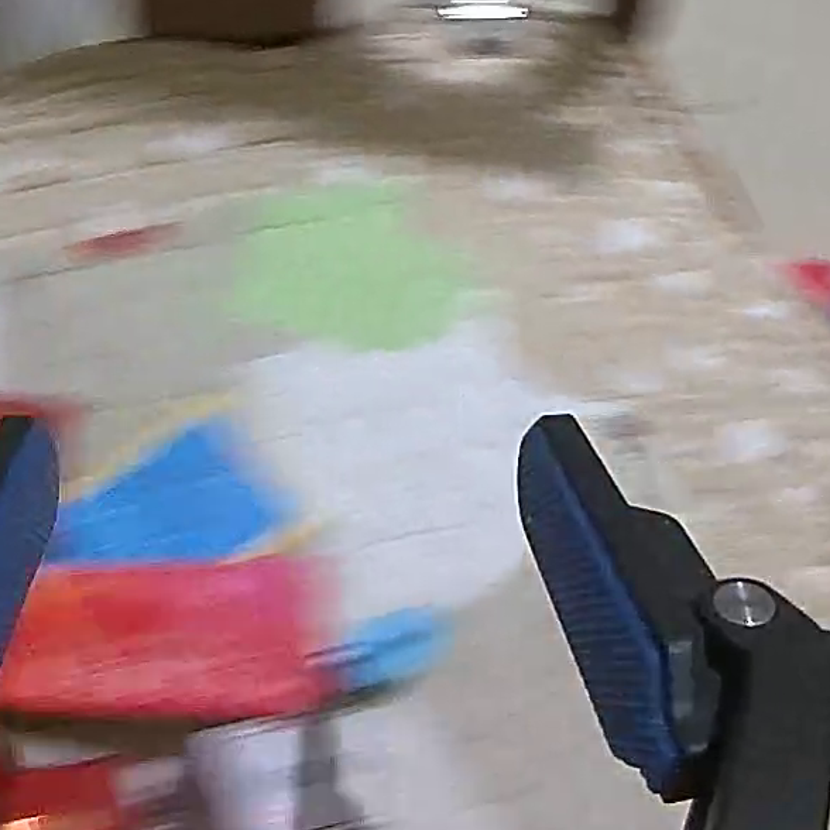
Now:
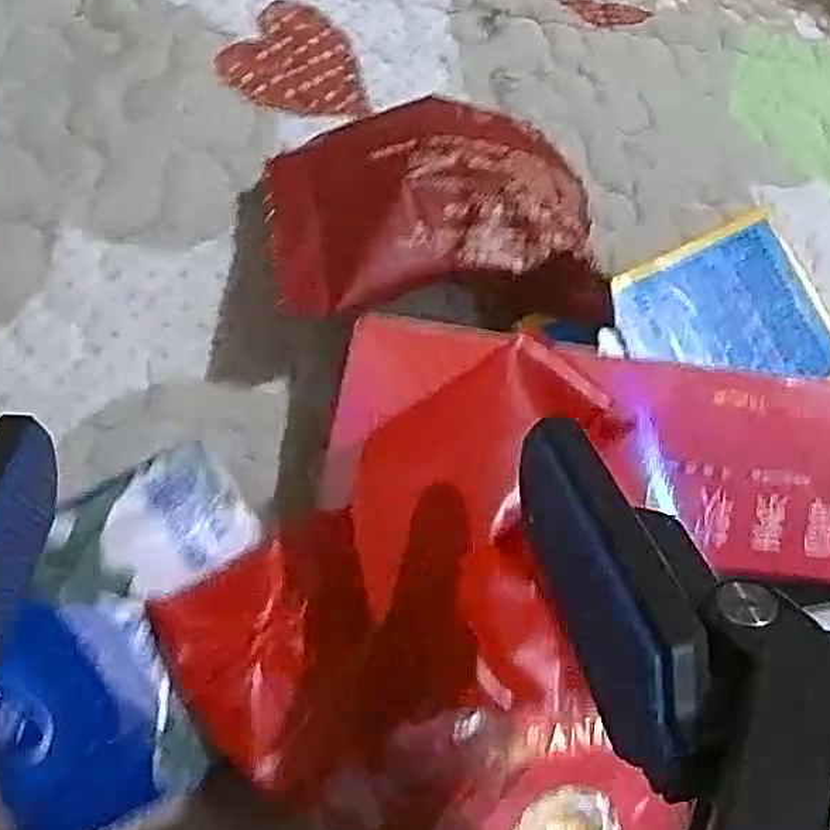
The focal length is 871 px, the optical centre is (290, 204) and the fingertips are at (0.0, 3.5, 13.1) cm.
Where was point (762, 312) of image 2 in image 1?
[202, 491]
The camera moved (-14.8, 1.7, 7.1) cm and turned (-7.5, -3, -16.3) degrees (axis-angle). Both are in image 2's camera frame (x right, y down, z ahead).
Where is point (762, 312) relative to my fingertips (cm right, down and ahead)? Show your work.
Same point in image 1: (202, 491)
Lens distortion: too large to triangulate
Depth ≈ 19.3 cm
Right of the camera ≈ 11.8 cm
Down from the camera ≈ 2.7 cm
From the fingertips = (right, down, depth) − fingertips = (11.8, 2.7, 19.3) − (0.0, 3.5, 13.1) = (11.8, -0.8, 6.2) cm
Between the fingers? no
